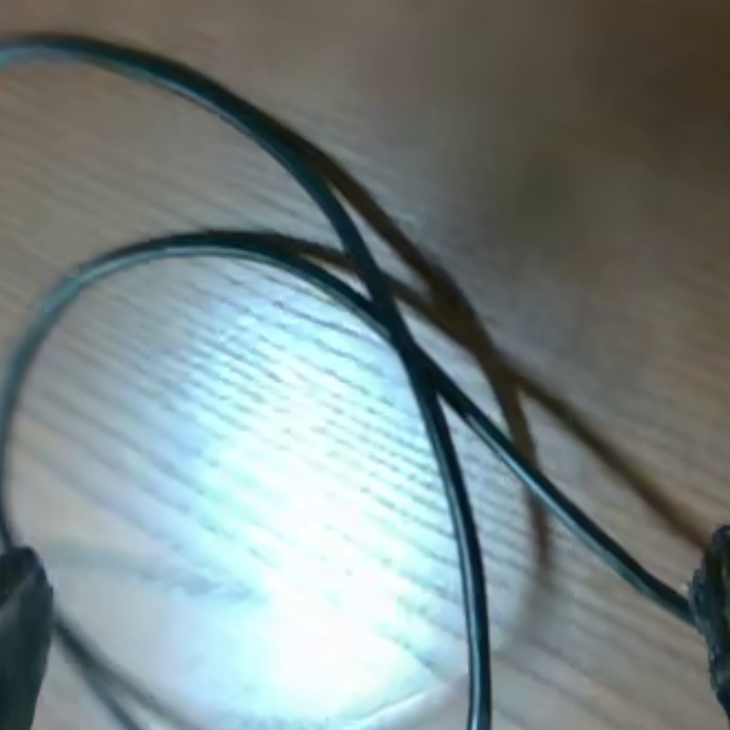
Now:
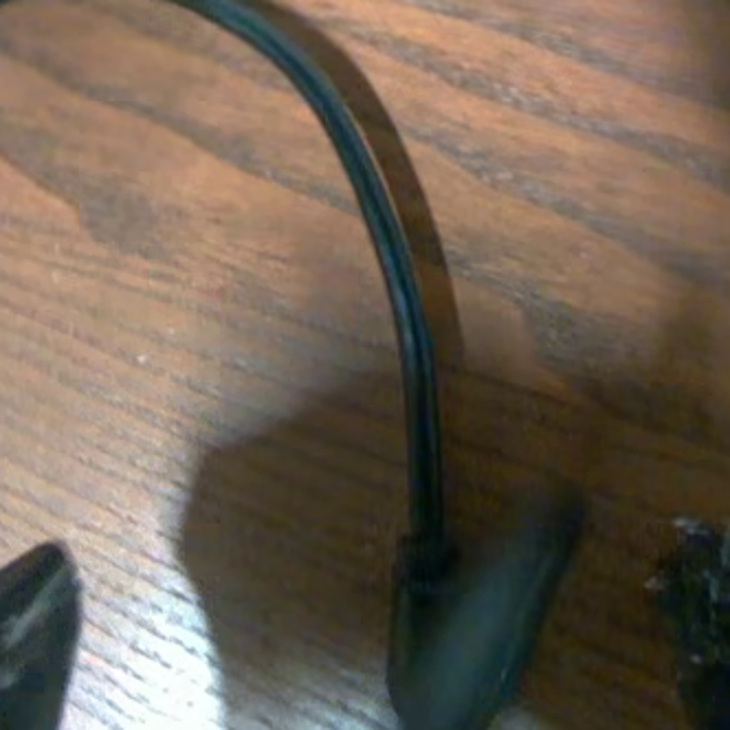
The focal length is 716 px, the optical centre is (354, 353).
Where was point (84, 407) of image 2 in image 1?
out of view
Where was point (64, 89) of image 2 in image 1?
out of view
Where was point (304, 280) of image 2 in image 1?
out of view
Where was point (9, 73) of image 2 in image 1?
out of view
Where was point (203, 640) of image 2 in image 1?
out of view
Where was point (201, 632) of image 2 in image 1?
out of view
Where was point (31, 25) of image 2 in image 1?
out of view
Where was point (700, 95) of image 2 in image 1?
out of view
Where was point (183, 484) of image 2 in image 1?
out of view
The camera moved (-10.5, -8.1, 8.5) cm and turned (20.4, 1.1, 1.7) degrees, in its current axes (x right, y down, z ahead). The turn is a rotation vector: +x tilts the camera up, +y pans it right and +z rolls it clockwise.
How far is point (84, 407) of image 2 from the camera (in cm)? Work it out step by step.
In image 1: out of view, so can't triangulate
Depth ≈ 12.3 cm
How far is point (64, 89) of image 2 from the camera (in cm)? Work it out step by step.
In image 1: out of view, so can't triangulate
Depth ≈ 13.1 cm
